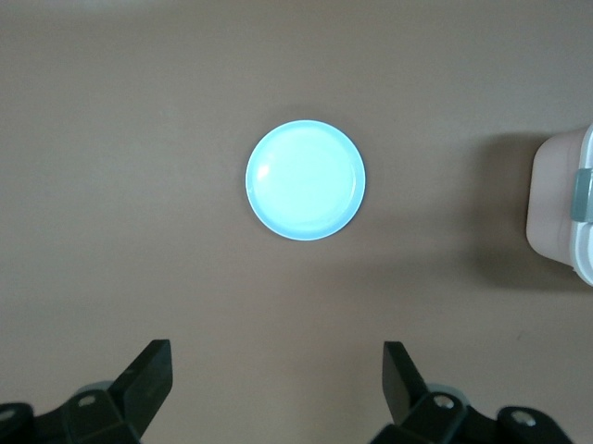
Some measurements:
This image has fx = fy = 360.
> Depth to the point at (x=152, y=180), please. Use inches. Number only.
22.6
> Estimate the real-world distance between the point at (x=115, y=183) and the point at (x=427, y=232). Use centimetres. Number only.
51.2
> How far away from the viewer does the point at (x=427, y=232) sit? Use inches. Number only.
23.1
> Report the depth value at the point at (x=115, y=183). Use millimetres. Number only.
574
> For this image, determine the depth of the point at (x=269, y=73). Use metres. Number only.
0.558
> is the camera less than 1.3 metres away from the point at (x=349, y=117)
yes
